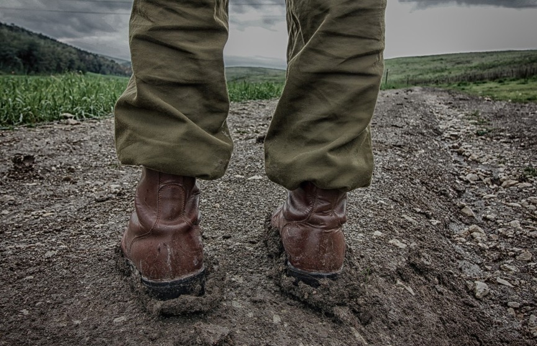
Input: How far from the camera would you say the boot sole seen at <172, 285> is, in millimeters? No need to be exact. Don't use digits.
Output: six hundred forty-five millimetres
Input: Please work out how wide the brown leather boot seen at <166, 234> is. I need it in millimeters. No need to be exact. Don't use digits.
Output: eighty-nine millimetres
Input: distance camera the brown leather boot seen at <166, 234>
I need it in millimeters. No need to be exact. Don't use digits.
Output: six hundred forty-three millimetres
